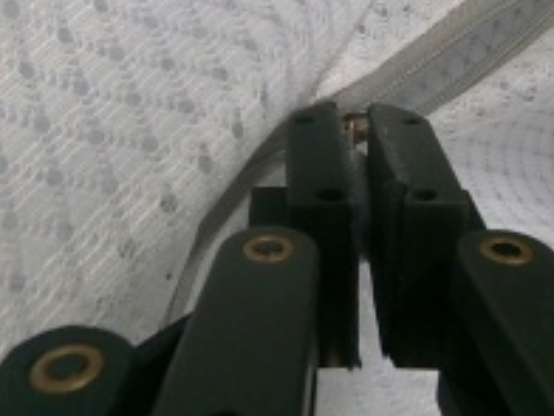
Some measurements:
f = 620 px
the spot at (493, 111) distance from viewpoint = 0.13 m
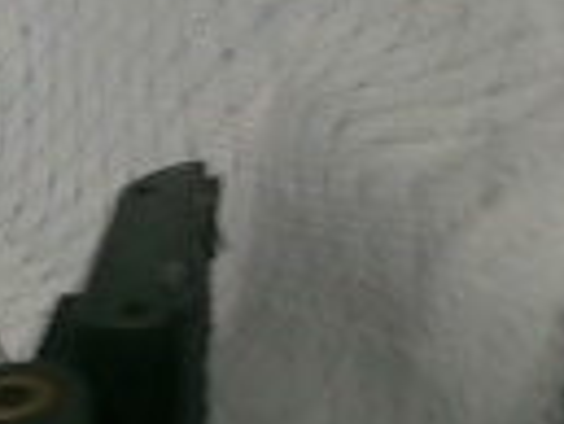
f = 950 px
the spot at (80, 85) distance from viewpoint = 0.17 m
